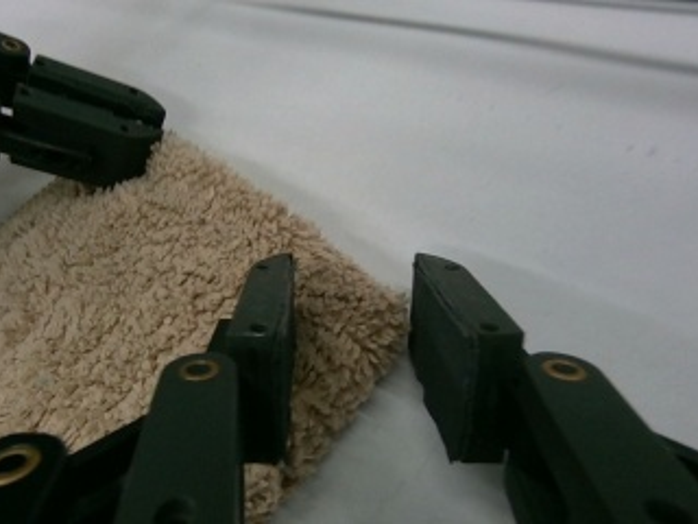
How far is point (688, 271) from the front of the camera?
11.0cm

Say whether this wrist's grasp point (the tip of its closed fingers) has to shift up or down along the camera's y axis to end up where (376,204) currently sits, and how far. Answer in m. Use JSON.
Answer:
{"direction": "up", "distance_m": 0.025}

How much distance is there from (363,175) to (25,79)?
0.349ft

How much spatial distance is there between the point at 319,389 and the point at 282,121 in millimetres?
102

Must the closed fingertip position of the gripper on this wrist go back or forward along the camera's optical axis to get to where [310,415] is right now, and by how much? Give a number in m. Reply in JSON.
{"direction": "back", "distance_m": 0.023}

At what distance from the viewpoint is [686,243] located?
0.371 feet

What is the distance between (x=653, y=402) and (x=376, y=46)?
13.4 cm

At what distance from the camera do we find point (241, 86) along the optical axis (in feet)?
0.568

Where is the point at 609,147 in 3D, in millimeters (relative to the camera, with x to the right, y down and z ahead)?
(68, -30, 129)

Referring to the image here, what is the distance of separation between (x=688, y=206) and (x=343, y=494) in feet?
0.340

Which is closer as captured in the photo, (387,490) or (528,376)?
(528,376)

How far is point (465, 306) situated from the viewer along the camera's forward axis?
78 millimetres

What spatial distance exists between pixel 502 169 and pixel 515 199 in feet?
0.034

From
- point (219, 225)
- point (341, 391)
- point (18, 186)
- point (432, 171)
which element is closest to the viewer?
point (341, 391)

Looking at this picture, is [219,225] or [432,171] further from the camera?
[432,171]

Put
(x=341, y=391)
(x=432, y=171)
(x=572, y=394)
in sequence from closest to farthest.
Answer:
(x=572, y=394)
(x=341, y=391)
(x=432, y=171)

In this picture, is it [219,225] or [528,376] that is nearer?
[528,376]

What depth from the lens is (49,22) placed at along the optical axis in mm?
231

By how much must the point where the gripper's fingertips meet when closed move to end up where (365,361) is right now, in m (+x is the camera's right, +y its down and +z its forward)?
(0.003, 0.011, -0.020)

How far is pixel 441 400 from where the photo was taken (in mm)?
83

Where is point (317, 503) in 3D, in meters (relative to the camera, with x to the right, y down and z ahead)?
(-0.007, 0.051, 0.099)

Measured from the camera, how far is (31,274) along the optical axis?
0.130 meters

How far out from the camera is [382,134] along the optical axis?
14.8 cm

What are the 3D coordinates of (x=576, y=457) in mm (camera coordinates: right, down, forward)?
(25, 22, 54)

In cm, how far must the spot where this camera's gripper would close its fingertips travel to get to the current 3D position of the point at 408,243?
2.6

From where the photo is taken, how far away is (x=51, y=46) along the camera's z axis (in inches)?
8.63

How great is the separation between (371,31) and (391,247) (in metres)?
0.089
